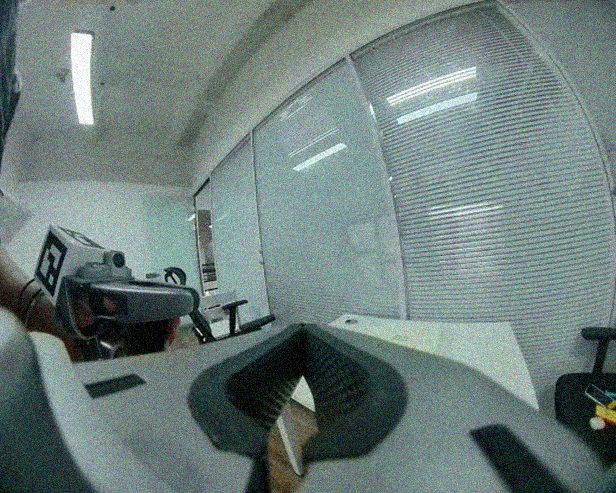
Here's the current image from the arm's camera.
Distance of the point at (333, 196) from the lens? 0.98 m from the camera.
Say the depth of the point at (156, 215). The depth is 2.27 m.
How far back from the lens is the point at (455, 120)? Roughly 0.53 m from the viewpoint.
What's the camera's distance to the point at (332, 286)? 1.03 m.
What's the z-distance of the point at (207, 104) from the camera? The depth is 1.78 m.
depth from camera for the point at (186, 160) Somewhere near 2.61 m.
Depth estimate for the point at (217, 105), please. 1.91 m.
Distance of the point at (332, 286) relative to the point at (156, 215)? Roughly 2.86 m in a straight line.
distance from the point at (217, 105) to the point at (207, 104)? Just about 0.16 m.
